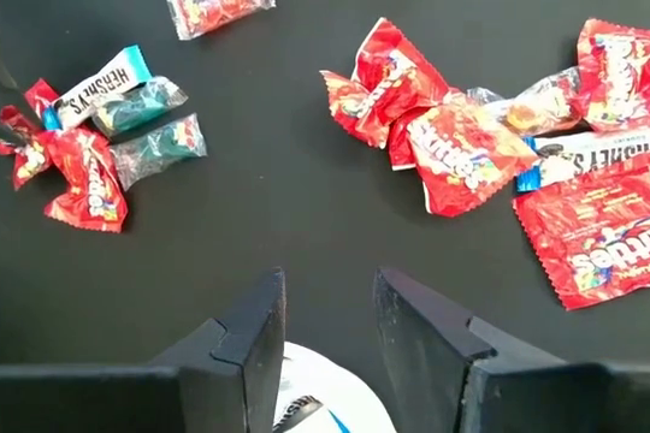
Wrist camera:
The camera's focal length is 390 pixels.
What is the current distance between the fingertips and the red candy packet at (598, 217), in m? Roughly is fine. Tell me briefly.
=> 0.20 meters.
